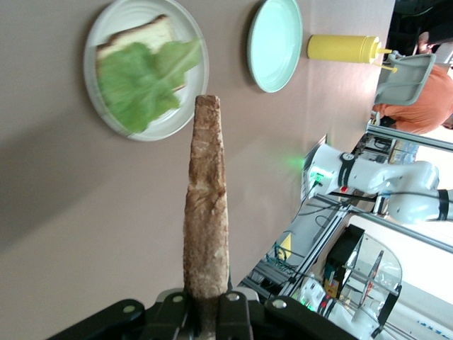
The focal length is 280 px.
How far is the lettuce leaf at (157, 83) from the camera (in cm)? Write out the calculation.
Physical size ≈ 10.6 cm
Edge pixels: (137, 42), (170, 108)
Apparent size = √((170 − 137)² + (108 − 42)²) = 74 px
Distance = focal length × physical size ÷ apparent size = 280 × 10.6 ÷ 74 = 40.1 cm
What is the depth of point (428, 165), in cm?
87.4
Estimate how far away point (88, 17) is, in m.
0.332
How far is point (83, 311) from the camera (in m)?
0.464
